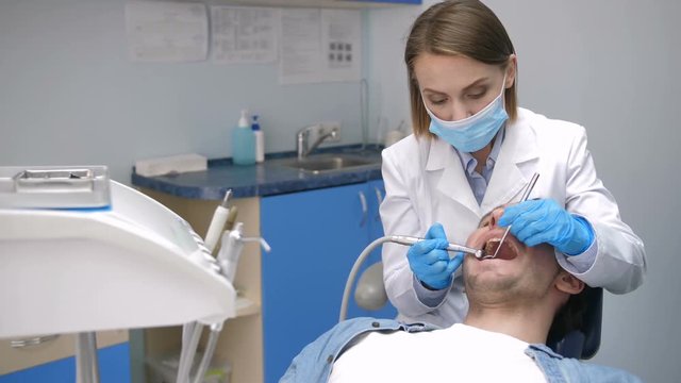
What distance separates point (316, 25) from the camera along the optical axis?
312 centimetres

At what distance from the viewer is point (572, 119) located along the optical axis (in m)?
2.62

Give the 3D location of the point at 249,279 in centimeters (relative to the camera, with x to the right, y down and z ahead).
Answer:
(-32, 31, 252)

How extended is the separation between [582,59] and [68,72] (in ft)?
5.91

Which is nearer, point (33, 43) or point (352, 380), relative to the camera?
point (352, 380)

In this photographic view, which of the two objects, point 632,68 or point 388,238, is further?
point 632,68

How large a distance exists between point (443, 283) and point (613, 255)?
0.33 m

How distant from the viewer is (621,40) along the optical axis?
244cm

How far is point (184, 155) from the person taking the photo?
2.72m

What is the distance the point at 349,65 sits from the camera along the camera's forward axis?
130 inches

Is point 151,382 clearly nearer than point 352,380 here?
No

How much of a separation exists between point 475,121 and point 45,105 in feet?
5.19

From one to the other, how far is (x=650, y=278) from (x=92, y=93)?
6.59ft

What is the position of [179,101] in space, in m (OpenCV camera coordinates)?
(-0.61, -0.34, 2.72)

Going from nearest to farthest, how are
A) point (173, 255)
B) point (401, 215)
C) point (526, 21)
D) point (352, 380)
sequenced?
1. point (173, 255)
2. point (352, 380)
3. point (401, 215)
4. point (526, 21)

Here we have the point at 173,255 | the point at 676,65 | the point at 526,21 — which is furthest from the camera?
the point at 526,21

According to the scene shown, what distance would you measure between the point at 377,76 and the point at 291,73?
50 cm

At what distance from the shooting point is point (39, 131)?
2.39 metres

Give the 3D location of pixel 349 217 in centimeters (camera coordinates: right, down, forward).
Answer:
(3, 10, 268)

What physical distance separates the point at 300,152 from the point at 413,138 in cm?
143

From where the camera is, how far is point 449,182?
1.58 metres

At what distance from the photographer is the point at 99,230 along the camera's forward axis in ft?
2.40

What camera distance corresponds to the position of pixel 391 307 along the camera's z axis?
288cm
